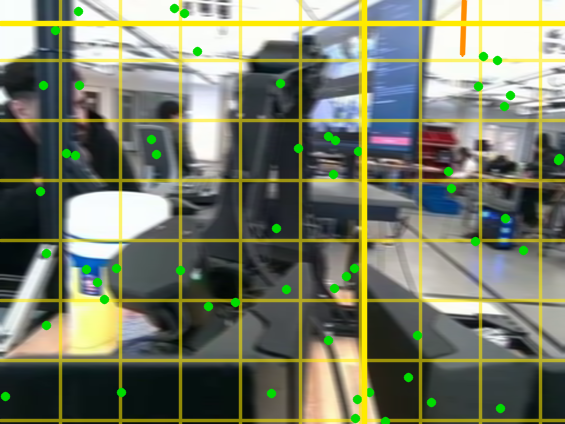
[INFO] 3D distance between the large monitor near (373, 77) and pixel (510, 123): 207 in
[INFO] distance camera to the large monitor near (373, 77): 38 in
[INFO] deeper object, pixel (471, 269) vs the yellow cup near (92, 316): pixel (471, 269)
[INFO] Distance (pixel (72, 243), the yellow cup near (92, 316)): 3 in
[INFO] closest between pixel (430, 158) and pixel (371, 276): pixel (371, 276)
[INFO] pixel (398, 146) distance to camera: 35 in
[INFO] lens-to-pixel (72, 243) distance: 15 in
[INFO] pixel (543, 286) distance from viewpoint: 133 in
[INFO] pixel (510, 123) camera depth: 205 in
